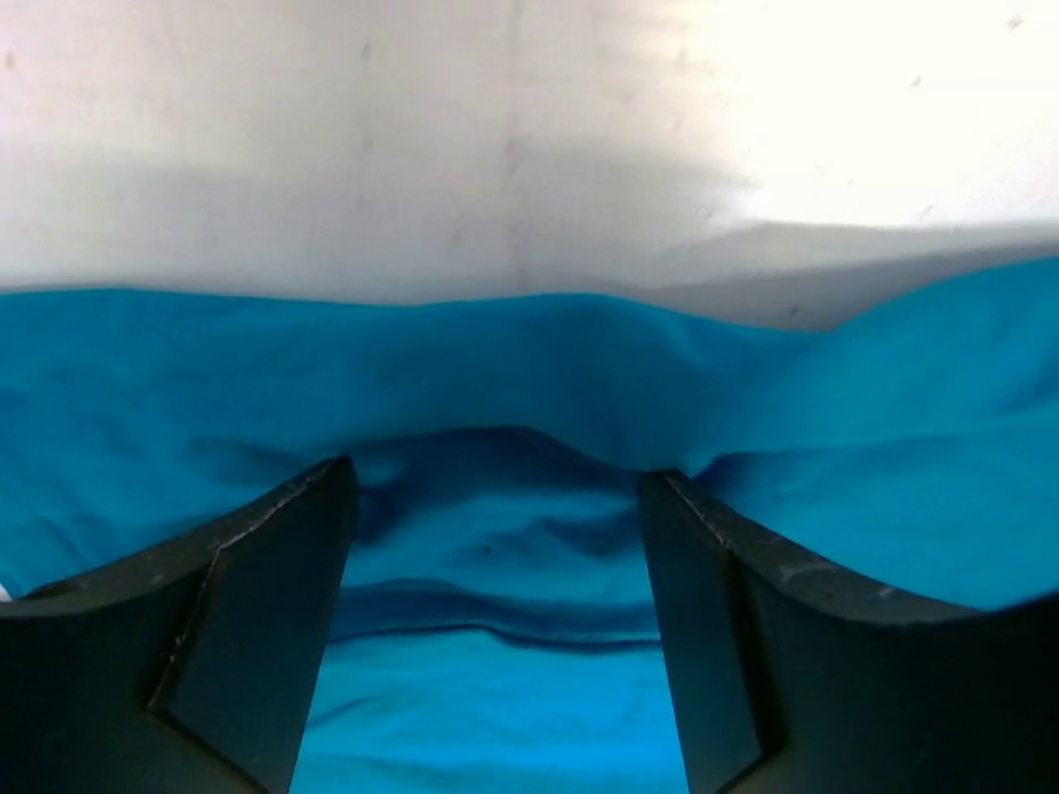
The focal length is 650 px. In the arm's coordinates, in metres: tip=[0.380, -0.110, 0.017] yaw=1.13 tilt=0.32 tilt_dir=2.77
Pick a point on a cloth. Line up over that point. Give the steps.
Cloth: at (891, 439)
Where the gripper would land: (493, 476)
Offset right in the picture ≈ 0.081 m
Offset up in the picture ≈ 0.018 m
Picture right, in the arm's axes = (cos(yaw), sin(yaw)) = (cos(1.13), sin(1.13)) = (0.427, 0.904)
Picture up, in the arm's axes = (-sin(yaw), cos(yaw)) = (-0.904, 0.427)
Move = offset right · picture right + offset up · picture up = 0.081 · (0.427, 0.904) + 0.018 · (-0.904, 0.427) = (0.018, 0.081) m
New position = tip + move = (0.380, -0.110) + (0.018, 0.081) = (0.398, -0.029) m
Length of the move = √(0.018² + 0.081²) = 0.083 m
Lined up before moving (within 0.02 m)? 0.083 ≥ 0.02, so no
